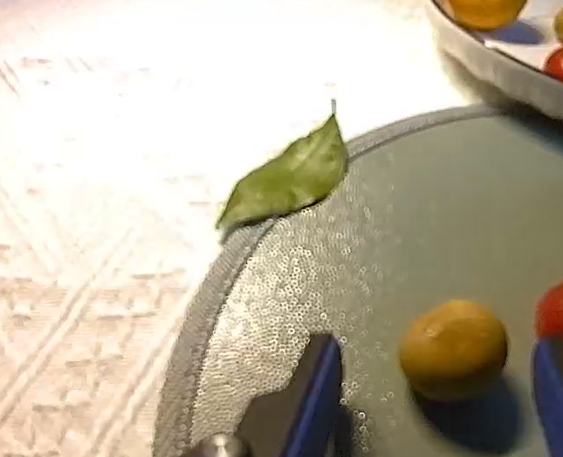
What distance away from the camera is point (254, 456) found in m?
0.082

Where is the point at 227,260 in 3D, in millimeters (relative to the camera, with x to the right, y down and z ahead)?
(-17, 10, 163)

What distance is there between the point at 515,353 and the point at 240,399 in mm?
79

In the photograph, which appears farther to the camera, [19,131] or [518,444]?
[19,131]

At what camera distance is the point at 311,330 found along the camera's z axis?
14.8 cm

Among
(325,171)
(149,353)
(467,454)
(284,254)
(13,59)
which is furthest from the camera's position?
(13,59)

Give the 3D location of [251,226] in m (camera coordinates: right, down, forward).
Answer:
(-0.010, -0.001, 0.172)

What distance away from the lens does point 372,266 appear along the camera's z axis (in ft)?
0.531

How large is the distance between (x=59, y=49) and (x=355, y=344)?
20.8 centimetres

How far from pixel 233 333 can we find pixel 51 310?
0.057m

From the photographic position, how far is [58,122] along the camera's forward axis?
0.678ft

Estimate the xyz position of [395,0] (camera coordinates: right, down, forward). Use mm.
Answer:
(63, -138, 298)

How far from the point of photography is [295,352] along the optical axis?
0.469 feet

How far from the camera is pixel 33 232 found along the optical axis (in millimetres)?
169

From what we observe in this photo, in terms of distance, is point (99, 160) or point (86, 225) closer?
point (86, 225)

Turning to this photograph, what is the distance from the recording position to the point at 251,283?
0.157 meters

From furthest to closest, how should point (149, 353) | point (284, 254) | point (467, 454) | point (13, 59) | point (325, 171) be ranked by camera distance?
1. point (13, 59)
2. point (325, 171)
3. point (284, 254)
4. point (149, 353)
5. point (467, 454)

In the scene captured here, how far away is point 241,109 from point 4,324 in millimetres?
124

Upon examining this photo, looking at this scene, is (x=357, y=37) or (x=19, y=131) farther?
(x=357, y=37)

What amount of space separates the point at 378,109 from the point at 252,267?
0.319ft

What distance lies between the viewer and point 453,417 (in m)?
0.129

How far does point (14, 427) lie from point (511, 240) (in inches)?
6.57

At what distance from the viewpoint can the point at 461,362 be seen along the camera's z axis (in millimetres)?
117
